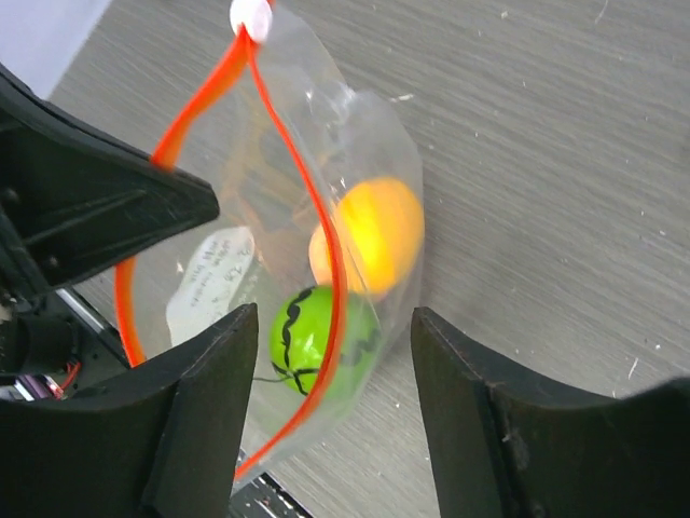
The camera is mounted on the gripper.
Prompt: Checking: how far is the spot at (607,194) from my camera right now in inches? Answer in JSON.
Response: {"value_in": 13.9}

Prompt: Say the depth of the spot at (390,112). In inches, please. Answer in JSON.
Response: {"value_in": 16.5}

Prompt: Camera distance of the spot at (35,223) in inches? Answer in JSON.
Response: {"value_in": 6.2}

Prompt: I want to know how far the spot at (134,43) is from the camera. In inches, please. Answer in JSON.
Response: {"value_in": 20.8}

